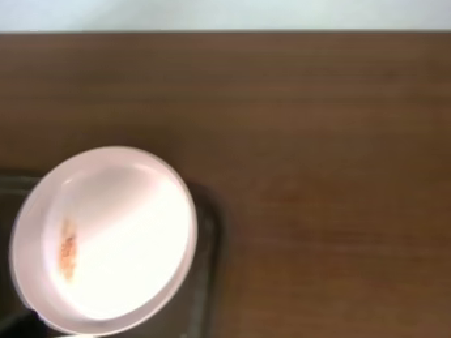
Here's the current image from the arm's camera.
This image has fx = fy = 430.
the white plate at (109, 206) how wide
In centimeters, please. 19.0 centimeters
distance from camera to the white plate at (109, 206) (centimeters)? 45.1 centimeters
